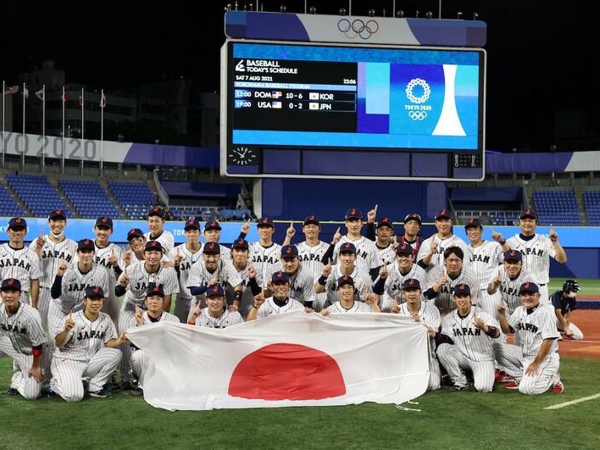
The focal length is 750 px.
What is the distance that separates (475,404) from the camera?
850 cm

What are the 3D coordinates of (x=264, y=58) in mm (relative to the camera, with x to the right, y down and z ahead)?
(-1314, -6236, 27933)

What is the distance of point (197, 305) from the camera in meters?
9.87

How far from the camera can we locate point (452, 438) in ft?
23.1

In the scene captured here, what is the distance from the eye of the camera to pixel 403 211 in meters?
32.3

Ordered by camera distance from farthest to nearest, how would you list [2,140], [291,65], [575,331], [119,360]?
1. [2,140]
2. [291,65]
3. [575,331]
4. [119,360]

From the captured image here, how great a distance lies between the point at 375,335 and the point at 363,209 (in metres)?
23.1

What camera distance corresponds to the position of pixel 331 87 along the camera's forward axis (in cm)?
2831

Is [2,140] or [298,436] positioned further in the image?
[2,140]

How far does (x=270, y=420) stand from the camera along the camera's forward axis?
7.68 metres

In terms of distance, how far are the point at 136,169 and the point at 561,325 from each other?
111 feet

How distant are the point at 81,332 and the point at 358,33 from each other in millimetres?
22545

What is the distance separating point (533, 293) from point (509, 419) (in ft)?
6.36

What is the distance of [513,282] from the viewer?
10.1m

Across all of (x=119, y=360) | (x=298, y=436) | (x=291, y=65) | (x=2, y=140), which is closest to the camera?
(x=298, y=436)

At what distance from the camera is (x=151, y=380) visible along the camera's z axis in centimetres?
862

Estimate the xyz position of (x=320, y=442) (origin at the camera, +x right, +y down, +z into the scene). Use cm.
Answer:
(19, 199, 685)

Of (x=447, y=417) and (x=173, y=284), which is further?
(x=173, y=284)

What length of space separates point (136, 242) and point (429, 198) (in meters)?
23.3

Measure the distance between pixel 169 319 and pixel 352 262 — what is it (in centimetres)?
254

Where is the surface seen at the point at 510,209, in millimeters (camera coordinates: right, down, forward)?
(12721, -922, 45472)

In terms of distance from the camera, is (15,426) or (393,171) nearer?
(15,426)

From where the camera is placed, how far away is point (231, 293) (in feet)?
34.1
